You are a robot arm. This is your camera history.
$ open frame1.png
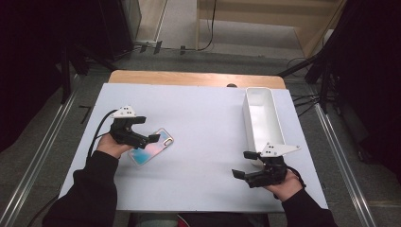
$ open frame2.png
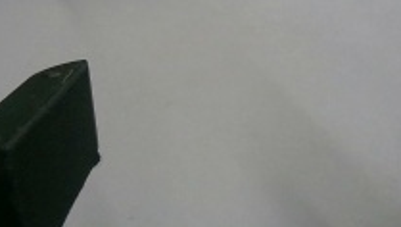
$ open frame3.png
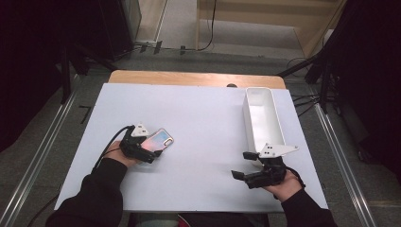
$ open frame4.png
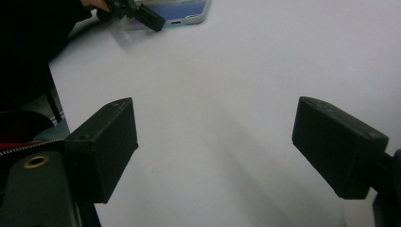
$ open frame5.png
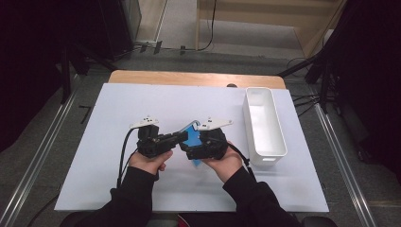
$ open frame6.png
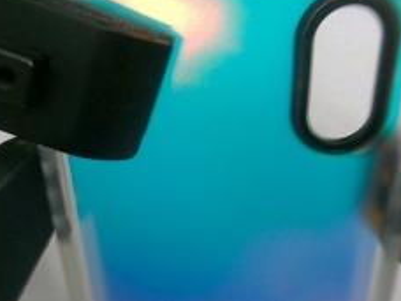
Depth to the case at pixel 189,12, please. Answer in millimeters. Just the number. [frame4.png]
322
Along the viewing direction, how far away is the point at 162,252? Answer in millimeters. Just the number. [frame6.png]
91
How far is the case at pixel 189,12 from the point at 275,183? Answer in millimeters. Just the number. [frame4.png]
281
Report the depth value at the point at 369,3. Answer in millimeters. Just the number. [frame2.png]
216
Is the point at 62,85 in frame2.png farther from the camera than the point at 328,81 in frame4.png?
No
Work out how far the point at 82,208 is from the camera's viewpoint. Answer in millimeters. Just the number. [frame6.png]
85
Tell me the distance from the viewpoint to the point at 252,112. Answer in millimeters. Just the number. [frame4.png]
194
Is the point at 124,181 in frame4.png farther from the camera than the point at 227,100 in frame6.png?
Yes
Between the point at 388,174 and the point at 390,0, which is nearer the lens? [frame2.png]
point at 388,174
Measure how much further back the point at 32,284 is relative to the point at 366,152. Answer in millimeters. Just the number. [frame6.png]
112
